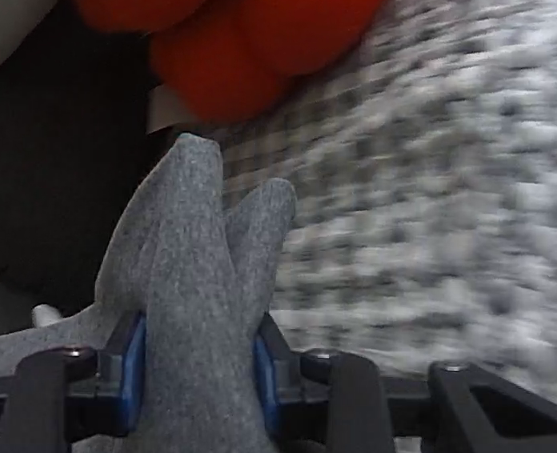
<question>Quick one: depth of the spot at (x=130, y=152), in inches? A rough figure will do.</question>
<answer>27in</answer>
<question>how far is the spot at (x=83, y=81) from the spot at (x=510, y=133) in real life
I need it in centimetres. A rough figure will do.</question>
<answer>53cm</answer>
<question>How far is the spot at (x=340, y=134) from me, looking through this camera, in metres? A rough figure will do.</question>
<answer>0.40m</answer>
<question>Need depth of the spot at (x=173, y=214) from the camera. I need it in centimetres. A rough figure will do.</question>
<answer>15cm</answer>
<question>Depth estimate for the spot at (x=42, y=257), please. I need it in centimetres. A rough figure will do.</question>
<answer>64cm</answer>
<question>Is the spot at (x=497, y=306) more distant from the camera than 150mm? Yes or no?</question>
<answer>yes</answer>
